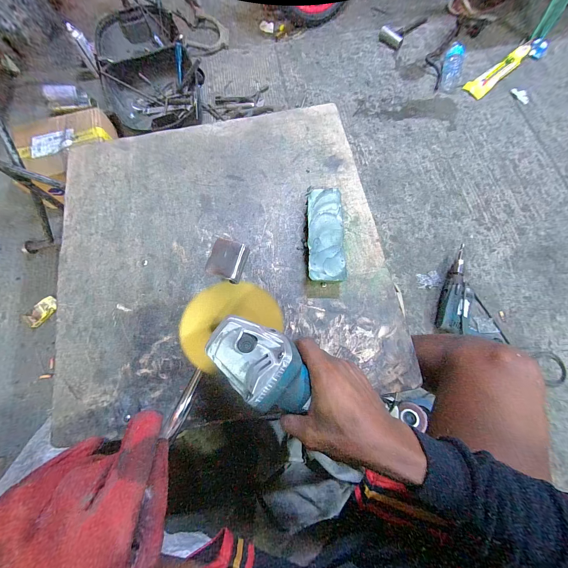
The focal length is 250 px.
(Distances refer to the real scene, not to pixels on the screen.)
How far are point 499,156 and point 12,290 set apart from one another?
6.761 ft

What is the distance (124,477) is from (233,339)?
12.9 centimetres

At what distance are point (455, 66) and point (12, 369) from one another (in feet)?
7.462

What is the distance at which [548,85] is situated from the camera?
124.3cm

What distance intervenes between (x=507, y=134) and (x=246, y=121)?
1.292 m

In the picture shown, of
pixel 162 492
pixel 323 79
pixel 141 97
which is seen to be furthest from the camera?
pixel 323 79

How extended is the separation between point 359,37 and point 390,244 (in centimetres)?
126.2

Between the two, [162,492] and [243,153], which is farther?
[243,153]

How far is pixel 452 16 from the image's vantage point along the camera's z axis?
4.566 ft

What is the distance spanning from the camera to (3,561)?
15.7 centimetres

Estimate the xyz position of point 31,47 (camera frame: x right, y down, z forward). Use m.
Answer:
(-1.338, -1.253, 1.304)

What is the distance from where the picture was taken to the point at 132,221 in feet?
1.608

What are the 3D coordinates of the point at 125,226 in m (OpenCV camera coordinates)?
(-0.315, -0.115, 0.490)

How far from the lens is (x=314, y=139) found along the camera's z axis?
0.531 m

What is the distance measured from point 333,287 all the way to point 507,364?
0.824 feet

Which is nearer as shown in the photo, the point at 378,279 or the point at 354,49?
the point at 378,279

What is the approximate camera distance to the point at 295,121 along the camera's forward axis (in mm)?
544

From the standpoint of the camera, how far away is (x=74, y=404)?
404mm

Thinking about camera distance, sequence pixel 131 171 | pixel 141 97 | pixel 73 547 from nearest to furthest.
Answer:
pixel 73 547
pixel 131 171
pixel 141 97

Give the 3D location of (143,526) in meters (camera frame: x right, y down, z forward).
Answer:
(-0.113, 0.195, 0.198)

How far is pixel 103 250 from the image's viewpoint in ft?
1.556

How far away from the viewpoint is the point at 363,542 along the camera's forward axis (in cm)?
35.3

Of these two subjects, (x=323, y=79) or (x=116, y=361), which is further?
(x=323, y=79)
